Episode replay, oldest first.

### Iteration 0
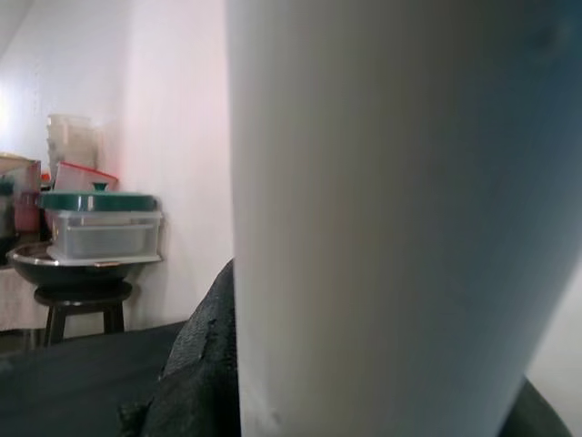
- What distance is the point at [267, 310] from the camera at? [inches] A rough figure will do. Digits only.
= 3
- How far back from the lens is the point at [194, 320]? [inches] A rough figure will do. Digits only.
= 4
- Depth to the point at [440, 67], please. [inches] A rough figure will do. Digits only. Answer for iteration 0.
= 2
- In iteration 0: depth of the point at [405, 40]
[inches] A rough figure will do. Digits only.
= 2

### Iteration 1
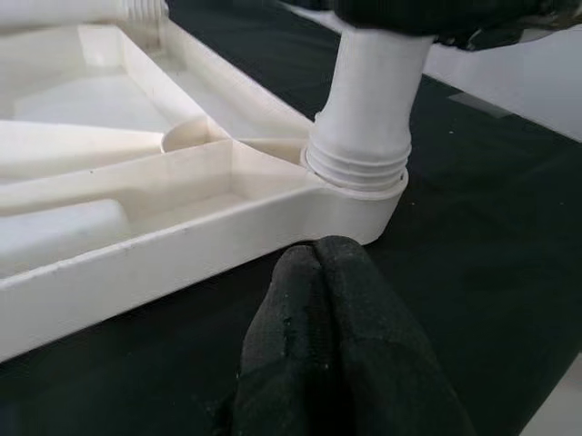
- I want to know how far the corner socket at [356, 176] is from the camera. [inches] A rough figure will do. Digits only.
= 7
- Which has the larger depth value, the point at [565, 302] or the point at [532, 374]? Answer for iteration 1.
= point at [565, 302]
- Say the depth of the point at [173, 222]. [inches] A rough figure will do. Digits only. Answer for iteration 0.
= 36
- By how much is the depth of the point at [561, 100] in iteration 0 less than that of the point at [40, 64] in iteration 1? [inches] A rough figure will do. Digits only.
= 9
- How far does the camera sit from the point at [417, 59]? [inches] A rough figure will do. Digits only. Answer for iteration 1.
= 6
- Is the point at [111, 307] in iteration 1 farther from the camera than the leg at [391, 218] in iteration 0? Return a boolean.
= True
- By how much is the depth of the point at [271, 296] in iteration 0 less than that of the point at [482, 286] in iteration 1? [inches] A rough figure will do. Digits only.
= 5
